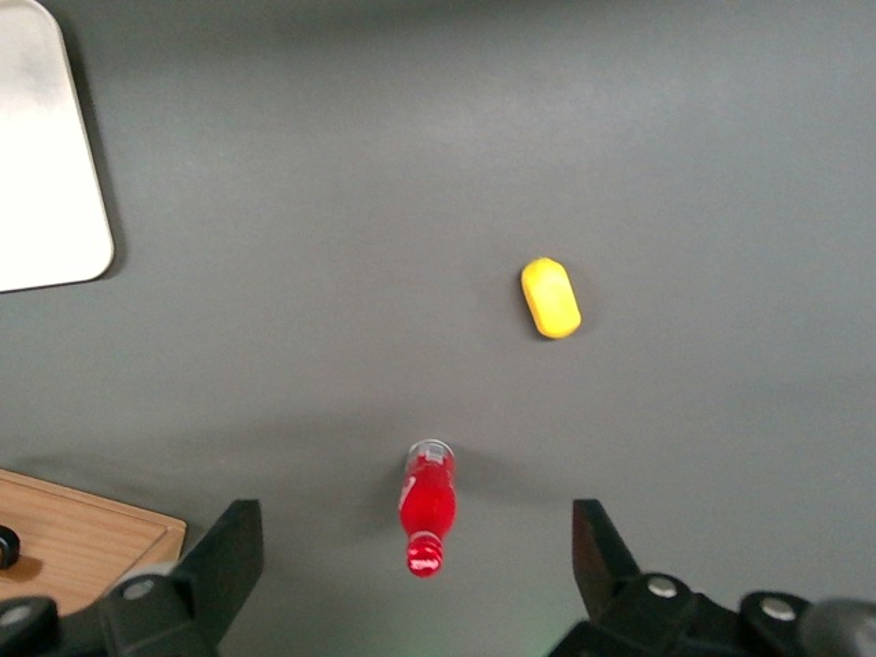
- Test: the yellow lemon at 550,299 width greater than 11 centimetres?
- No
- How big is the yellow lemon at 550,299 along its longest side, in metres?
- It comes to about 0.081 metres.
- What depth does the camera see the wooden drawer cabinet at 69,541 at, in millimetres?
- It's about 531 millimetres away.
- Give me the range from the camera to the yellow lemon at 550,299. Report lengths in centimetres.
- Close to 50.9 centimetres.
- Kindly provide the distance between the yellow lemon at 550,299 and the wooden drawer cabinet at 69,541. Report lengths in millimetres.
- Looks like 543 millimetres.
